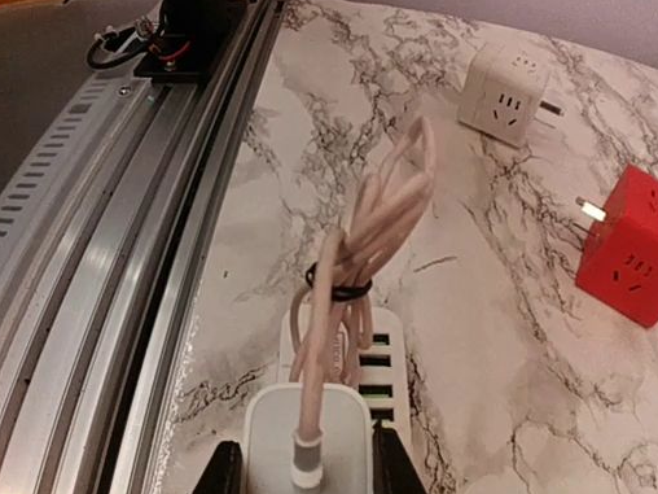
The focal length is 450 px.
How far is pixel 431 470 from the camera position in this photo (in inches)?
6.58

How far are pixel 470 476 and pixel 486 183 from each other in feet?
0.63

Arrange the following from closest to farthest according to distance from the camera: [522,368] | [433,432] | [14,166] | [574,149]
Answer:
[433,432]
[522,368]
[14,166]
[574,149]

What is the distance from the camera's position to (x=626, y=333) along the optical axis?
0.22m

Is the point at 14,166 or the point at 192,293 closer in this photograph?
the point at 192,293

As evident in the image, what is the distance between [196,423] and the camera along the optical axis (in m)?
0.17

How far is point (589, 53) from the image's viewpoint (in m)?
0.50

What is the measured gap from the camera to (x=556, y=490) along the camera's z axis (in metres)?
0.16

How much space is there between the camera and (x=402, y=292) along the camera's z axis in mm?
225

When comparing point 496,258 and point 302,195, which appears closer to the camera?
point 496,258

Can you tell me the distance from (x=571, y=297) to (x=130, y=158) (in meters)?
0.29

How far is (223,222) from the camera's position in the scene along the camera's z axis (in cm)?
24.6

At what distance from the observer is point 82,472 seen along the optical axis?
0.489 feet

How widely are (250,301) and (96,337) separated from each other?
0.08 metres

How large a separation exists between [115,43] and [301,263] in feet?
1.14

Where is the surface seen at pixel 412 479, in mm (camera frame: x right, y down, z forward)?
(16, 43, 75)

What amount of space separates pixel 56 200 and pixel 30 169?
0.160 ft

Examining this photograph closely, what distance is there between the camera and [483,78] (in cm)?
29.6

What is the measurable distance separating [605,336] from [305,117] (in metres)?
0.25

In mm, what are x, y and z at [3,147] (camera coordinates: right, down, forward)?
(-253, -77, 278)

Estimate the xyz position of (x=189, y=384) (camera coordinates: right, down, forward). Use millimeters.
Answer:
(-60, 60, 182)

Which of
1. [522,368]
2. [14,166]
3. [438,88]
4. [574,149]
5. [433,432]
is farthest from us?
[438,88]

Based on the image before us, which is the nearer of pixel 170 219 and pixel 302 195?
pixel 170 219
